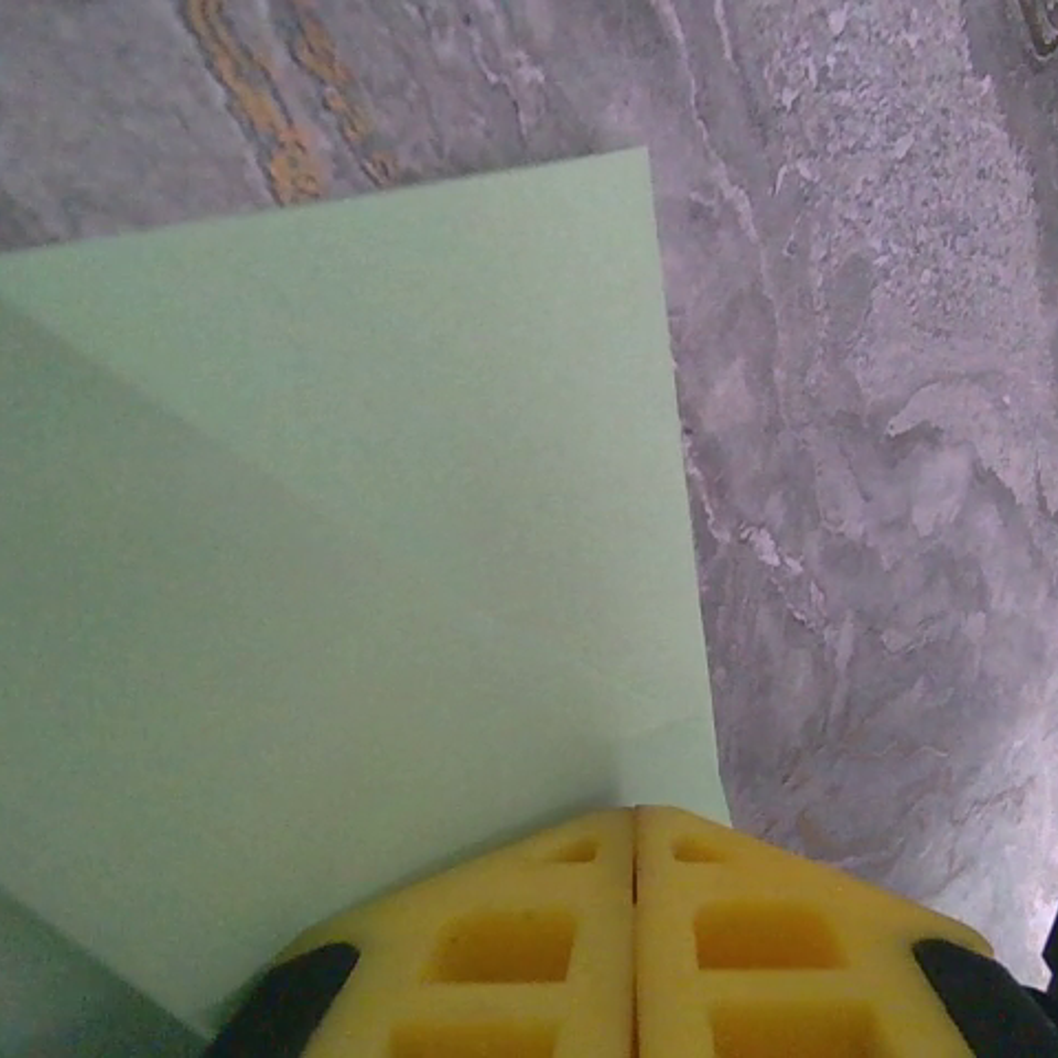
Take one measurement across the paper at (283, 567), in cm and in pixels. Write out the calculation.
Physical size: about 5.2 cm
Edges: (242, 219), (325, 913)
Apparent size = sqrt((325 - 242)^2 + (913 - 219)^2) = 699 px
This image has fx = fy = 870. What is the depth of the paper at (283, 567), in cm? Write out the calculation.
Distance = focal length * physical size / apparent size = 870 * 5.2 / 699 = 6.5 cm
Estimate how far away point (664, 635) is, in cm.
9.4
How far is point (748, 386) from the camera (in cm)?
10.0
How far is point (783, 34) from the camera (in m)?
0.093
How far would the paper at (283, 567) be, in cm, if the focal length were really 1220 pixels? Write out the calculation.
Distance = focal length * physical size / apparent size = 1220 * 5.2 / 699 = 9.1 cm
